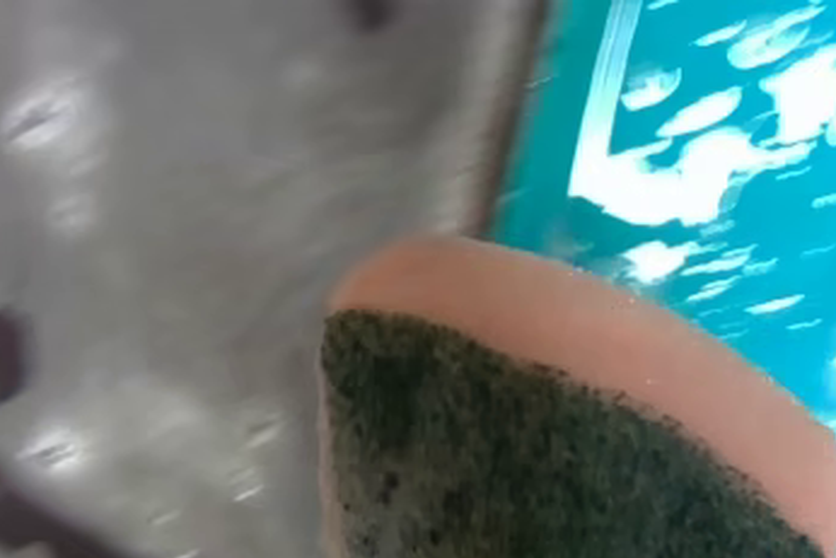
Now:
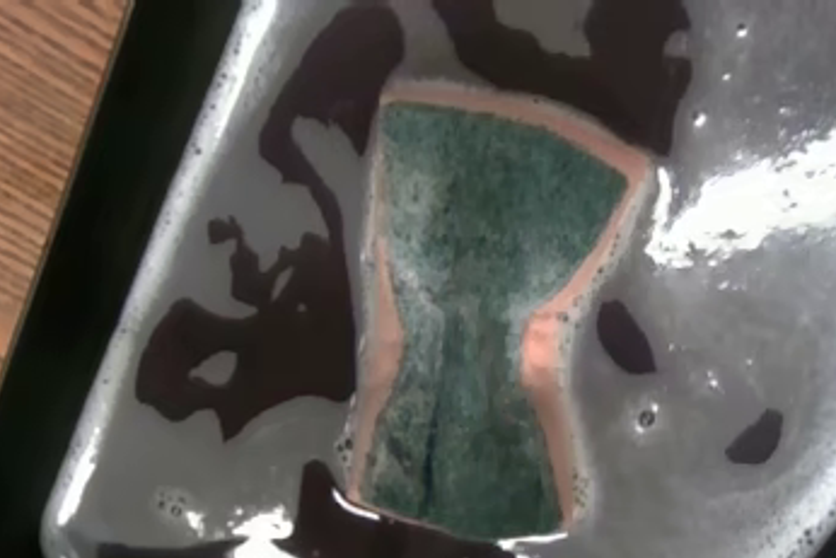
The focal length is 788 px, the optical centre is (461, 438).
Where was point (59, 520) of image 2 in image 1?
out of view
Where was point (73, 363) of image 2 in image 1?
out of view
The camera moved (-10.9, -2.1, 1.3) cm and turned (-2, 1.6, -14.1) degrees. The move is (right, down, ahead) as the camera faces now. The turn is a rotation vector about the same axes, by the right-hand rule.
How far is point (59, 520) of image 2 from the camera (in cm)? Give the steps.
In image 1: out of view, so can't triangulate
Depth ≈ 20.7 cm
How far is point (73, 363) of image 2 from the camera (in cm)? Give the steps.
In image 1: out of view, so can't triangulate
Depth ≈ 18.5 cm
